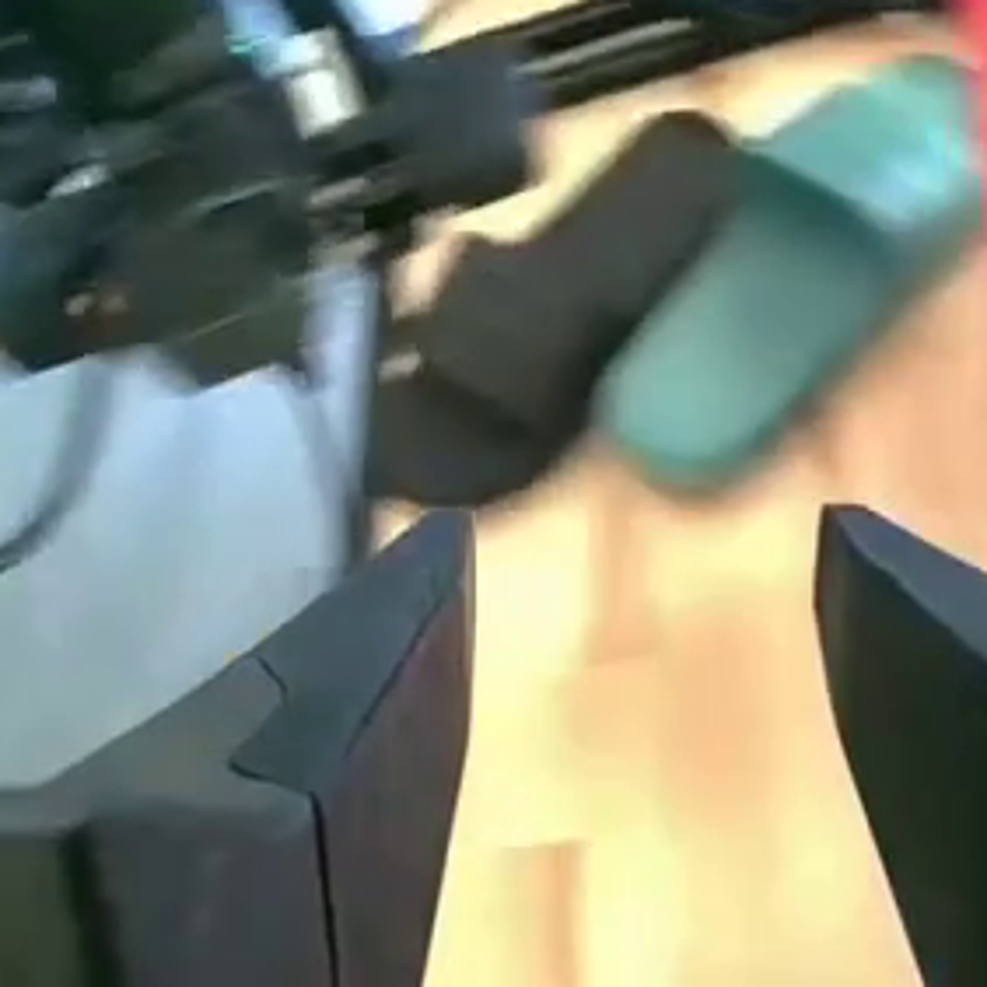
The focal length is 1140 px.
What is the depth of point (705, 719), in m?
0.462
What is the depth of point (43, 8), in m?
0.243
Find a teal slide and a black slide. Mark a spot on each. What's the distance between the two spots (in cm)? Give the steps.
Teal slide: pixel (855, 218), depth ~ 50.8 cm
Black slide: pixel (519, 334), depth ~ 54.1 cm
Gap across the image ~ 15.9 cm
Depth gap = 54.1 - 50.8 = 3.3 cm
Distance = sqrt(gap across the image**2 + depth gap**2) = sqrt(15.9**2 + 3.3**2) = 16.2 cm
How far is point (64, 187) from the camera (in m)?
0.282
